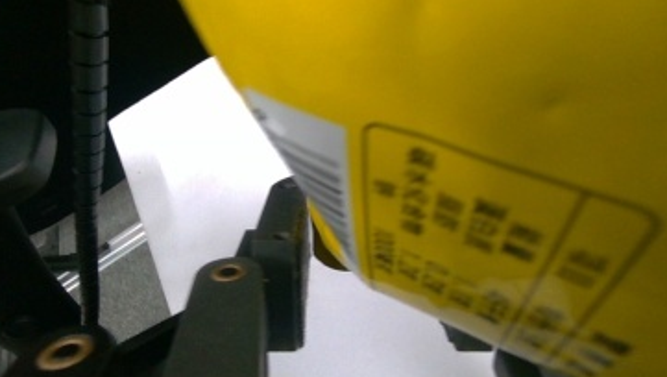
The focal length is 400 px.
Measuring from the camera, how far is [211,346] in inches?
2.72

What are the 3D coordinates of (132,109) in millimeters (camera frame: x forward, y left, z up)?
(397, 200, 78)

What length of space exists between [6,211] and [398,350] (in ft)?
0.737

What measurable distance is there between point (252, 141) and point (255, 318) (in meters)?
0.245

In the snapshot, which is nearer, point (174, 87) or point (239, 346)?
point (239, 346)

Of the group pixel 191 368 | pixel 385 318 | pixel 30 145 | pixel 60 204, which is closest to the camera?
pixel 191 368

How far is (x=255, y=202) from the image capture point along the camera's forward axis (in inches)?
10.54

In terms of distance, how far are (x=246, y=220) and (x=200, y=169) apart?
0.075 m

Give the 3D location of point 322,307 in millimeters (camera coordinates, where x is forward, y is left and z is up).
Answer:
(207, 6, -62)

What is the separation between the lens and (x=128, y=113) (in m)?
0.396

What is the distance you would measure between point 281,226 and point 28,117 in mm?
233

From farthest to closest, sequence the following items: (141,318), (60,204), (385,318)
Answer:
(60,204), (141,318), (385,318)

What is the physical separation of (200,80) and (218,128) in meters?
0.086

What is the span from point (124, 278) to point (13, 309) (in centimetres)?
104.1

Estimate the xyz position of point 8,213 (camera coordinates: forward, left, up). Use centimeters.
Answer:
(22.7, 18.7, -1.4)

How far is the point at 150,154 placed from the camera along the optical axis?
13.45 inches

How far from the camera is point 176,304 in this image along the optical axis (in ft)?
0.780

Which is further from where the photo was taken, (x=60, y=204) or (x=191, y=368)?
(x=60, y=204)

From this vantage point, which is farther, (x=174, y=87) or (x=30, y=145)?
(x=174, y=87)

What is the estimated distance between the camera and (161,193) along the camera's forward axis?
305mm

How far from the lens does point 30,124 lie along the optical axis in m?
0.240

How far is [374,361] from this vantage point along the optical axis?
0.182 metres

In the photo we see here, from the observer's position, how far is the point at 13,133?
23.3 centimetres
